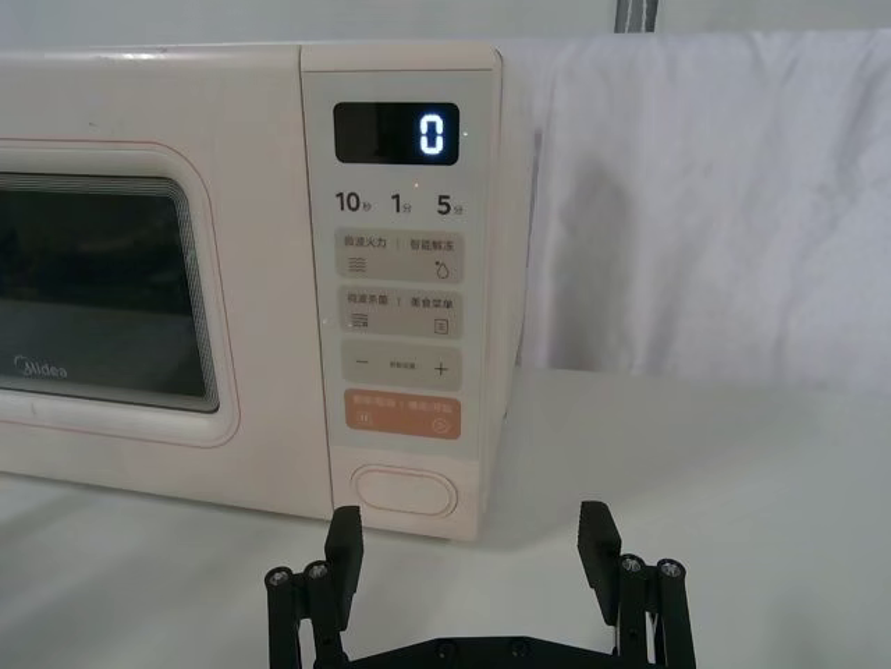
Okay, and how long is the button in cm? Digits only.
6

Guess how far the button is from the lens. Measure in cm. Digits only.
29

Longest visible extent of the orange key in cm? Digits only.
6

